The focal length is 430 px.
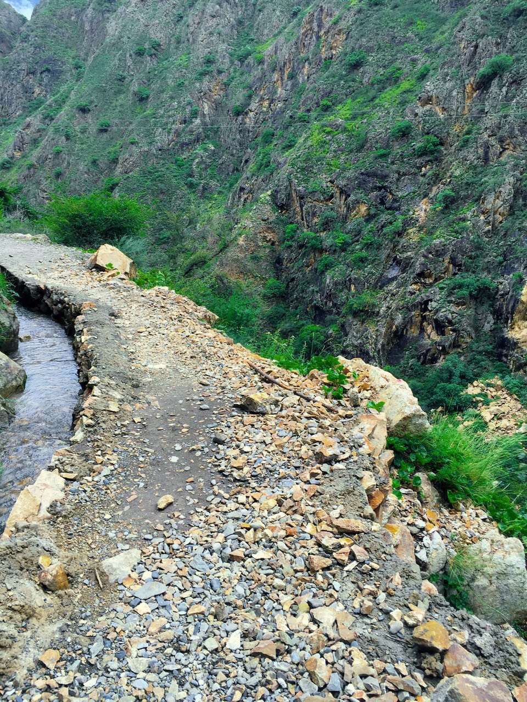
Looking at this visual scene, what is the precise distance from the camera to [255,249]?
109 feet

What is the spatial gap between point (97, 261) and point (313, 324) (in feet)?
62.5

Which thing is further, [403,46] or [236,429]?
[403,46]

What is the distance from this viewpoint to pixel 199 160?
4444 cm

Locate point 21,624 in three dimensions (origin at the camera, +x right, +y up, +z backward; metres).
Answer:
(-1.30, -1.48, -2.33)

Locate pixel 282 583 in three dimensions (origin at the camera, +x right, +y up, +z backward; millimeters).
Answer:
(113, -1383, -2570)

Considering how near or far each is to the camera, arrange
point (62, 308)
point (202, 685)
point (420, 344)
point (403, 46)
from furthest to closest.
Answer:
1. point (403, 46)
2. point (420, 344)
3. point (62, 308)
4. point (202, 685)

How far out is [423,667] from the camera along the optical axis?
2160 mm

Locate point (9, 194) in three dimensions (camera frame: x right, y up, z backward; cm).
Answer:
(-1344, 825, -2283)

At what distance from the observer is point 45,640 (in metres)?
2.27

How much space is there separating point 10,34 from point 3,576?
8578cm

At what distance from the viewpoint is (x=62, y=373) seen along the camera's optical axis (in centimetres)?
687

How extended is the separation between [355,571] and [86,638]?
1.56 meters

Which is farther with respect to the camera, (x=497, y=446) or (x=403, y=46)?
(x=403, y=46)

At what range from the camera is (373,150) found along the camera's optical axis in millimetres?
29047

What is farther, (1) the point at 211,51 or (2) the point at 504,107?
(1) the point at 211,51

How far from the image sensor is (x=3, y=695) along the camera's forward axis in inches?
79.4

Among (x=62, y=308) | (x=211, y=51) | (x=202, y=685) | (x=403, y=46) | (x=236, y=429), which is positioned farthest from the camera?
(x=211, y=51)

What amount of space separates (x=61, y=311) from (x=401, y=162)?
83.4 feet

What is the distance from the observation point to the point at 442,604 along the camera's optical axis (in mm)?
2553

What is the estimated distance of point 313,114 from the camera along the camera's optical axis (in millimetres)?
35344

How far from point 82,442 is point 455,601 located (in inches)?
135

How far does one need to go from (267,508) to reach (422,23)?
42092 millimetres
